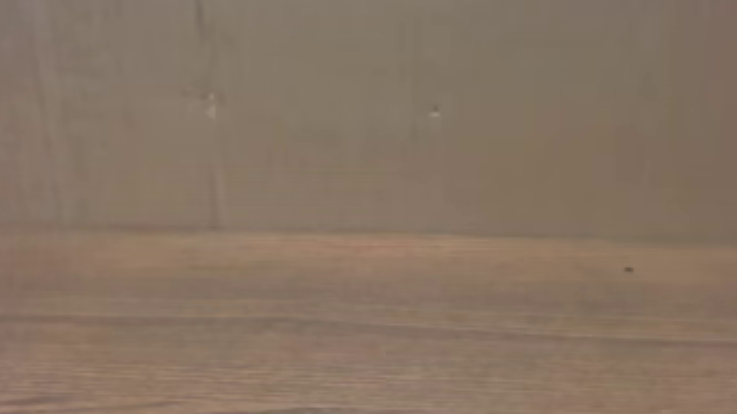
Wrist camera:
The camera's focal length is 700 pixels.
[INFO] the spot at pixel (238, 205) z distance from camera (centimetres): 64.5
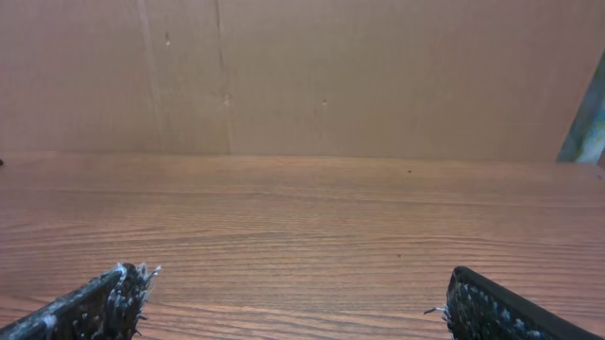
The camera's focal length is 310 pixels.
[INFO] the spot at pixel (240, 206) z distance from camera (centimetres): 46.8
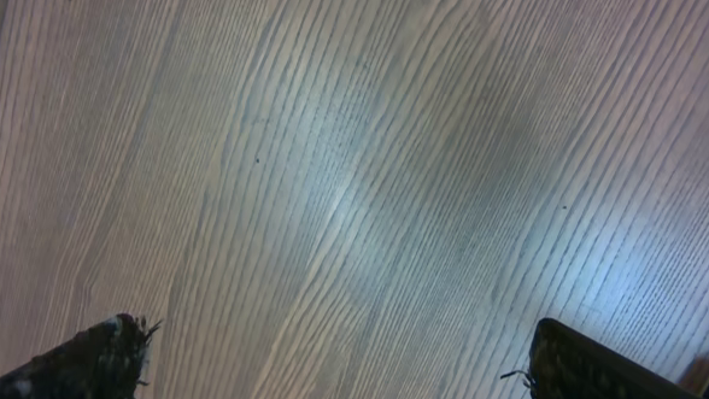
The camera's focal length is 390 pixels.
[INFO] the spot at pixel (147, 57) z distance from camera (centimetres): 36.2
